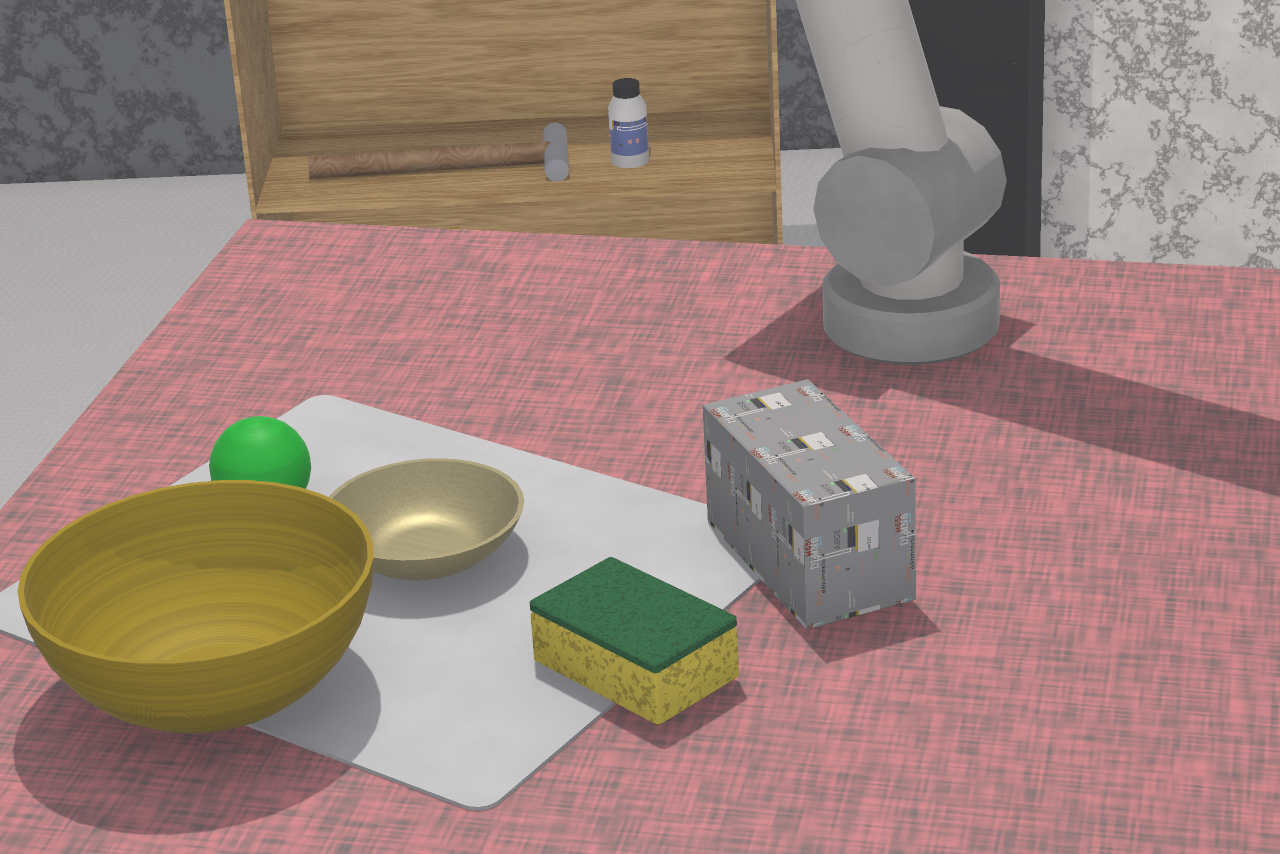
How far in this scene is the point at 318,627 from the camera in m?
1.325

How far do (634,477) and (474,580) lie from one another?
0.139 metres

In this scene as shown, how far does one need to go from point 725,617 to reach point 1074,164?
1.868m

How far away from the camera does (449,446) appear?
162.5cm

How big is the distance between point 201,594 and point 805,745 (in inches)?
13.26

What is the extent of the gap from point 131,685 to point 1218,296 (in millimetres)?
780

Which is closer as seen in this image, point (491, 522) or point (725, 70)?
point (491, 522)

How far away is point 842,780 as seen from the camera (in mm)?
1315

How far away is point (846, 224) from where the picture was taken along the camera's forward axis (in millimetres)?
1674

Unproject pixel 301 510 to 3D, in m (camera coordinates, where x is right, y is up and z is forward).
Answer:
(-0.176, -0.043, 1.442)

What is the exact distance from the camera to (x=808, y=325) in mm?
1748

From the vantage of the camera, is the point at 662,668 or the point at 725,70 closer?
the point at 662,668

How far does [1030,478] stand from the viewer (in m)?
1.561

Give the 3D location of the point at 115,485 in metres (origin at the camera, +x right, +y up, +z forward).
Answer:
(-0.305, -0.034, 1.609)

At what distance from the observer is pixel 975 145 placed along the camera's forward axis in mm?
1685

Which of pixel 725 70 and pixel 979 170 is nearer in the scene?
pixel 979 170

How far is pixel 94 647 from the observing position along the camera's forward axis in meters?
1.413
